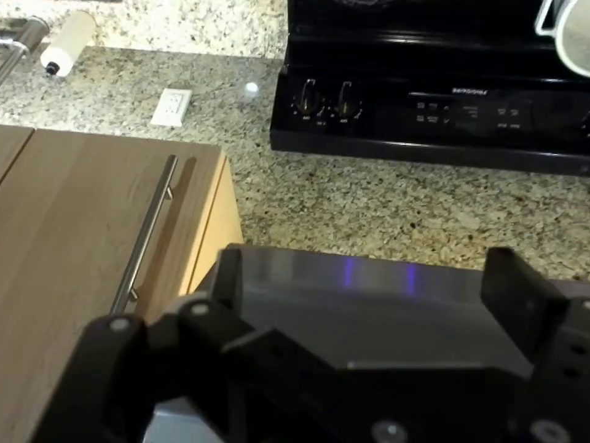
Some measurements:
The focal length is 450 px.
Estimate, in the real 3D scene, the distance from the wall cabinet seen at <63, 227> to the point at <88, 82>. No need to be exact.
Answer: I get 28 inches.
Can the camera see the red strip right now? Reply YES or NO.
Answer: NO
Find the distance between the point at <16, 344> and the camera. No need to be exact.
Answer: The point at <16, 344> sits about 17 inches away.
